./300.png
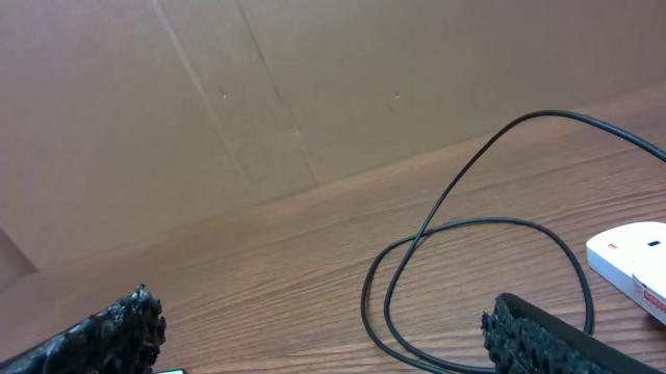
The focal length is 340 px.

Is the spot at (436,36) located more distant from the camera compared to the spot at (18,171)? No.
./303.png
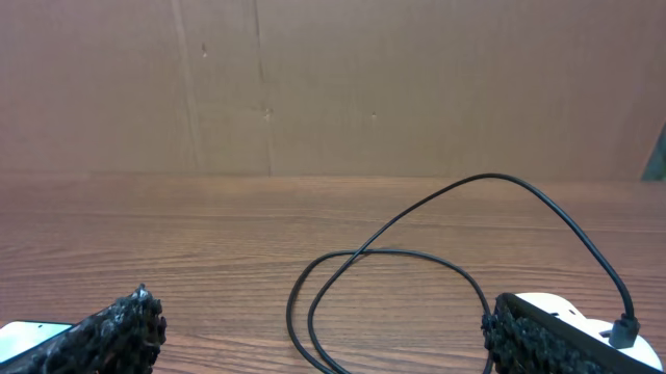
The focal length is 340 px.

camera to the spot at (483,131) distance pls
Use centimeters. 58.6 cm.
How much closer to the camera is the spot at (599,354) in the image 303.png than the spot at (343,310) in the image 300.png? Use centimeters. 29.3 cm.
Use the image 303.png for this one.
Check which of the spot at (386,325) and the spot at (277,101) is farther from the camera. The spot at (277,101).
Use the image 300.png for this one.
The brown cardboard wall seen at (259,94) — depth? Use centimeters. 61.0 cm.
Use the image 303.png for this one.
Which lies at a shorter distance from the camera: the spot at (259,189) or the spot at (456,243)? The spot at (456,243).
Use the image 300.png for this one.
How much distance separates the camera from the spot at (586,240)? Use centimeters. 31.4 cm.
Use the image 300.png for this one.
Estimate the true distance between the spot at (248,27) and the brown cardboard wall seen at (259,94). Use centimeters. 11.0 cm.
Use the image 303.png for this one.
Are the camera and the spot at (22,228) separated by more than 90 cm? No.
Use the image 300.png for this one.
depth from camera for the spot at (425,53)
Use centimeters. 54.4 cm.
